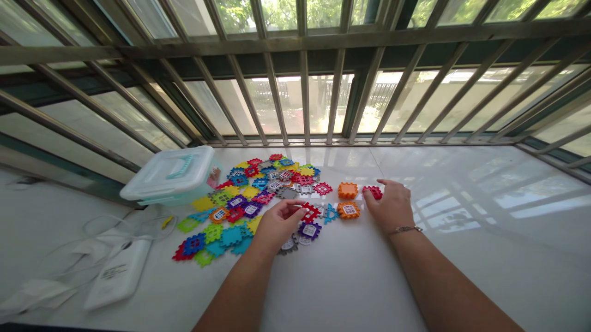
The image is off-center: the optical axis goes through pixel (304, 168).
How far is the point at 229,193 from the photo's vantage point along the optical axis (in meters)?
0.456

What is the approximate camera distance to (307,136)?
61.9 cm

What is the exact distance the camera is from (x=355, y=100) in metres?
0.533

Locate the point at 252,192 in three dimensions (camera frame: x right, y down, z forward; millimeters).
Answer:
(-172, 105, 472)

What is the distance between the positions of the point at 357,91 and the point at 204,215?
728 millimetres

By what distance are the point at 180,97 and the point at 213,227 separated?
65.0cm

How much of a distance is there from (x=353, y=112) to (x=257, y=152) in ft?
1.554

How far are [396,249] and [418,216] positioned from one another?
2.667 ft

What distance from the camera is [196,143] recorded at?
71.4cm

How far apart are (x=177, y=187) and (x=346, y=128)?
0.654 meters

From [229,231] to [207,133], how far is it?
625 mm

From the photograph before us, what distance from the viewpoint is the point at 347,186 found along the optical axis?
1.419 feet

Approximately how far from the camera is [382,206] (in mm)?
345

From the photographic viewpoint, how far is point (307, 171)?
1.701 feet

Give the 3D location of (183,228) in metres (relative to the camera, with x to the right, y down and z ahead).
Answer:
(-0.335, 0.218, 0.394)

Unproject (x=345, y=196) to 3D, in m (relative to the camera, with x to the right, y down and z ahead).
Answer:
(0.119, 0.111, 0.419)

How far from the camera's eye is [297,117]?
4.144 m

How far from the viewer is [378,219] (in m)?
0.351
